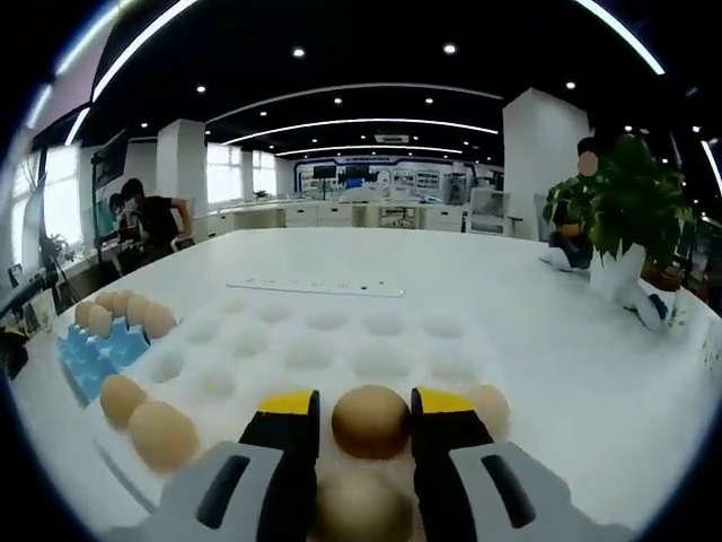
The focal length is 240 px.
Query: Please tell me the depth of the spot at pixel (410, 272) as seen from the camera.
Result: Roughly 0.423 m from the viewpoint.
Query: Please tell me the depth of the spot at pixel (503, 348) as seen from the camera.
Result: Roughly 0.210 m from the viewpoint.
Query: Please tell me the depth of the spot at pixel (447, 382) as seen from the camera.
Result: Roughly 0.140 m from the viewpoint.
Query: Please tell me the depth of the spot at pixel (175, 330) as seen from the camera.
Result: Roughly 0.175 m from the viewpoint.
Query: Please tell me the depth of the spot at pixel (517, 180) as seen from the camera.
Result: Roughly 2.708 m from the viewpoint.
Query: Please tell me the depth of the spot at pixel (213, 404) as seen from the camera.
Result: Roughly 0.110 m from the viewpoint.
